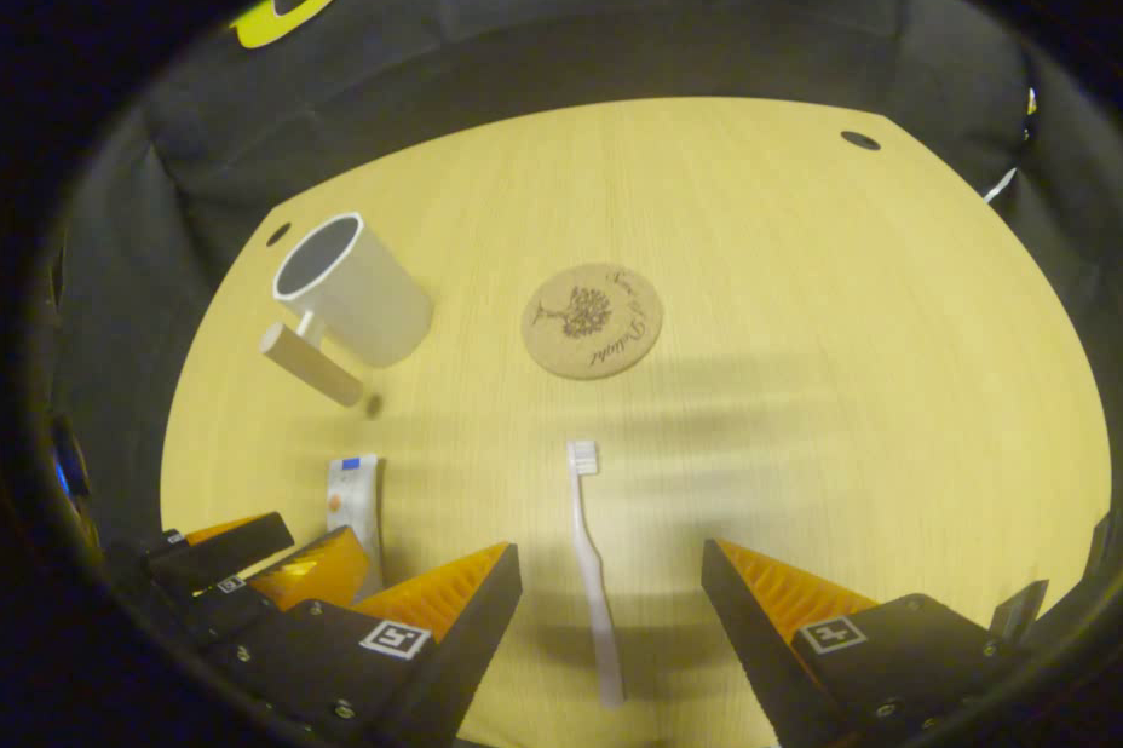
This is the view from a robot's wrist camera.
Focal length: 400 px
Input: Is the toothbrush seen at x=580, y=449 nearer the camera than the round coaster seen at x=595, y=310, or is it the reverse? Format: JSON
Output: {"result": "toothbrush"}
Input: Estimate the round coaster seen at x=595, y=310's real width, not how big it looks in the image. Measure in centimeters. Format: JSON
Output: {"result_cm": 9.8}
